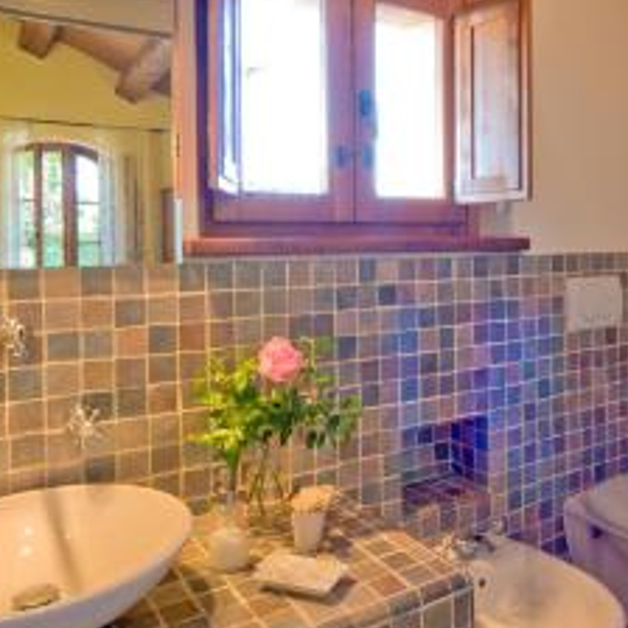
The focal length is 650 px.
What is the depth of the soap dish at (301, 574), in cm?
107.8
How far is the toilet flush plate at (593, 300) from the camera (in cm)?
216.0
